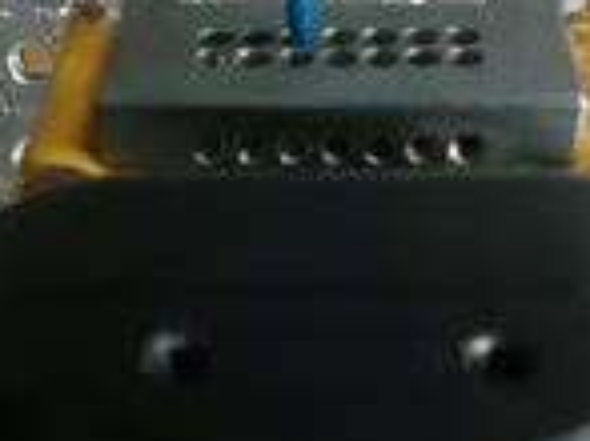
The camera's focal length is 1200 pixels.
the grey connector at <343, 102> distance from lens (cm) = 11.7
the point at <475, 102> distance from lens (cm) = 11.7
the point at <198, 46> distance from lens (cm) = 12.6
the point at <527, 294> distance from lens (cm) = 8.1
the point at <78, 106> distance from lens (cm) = 12.4
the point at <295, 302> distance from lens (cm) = 8.1
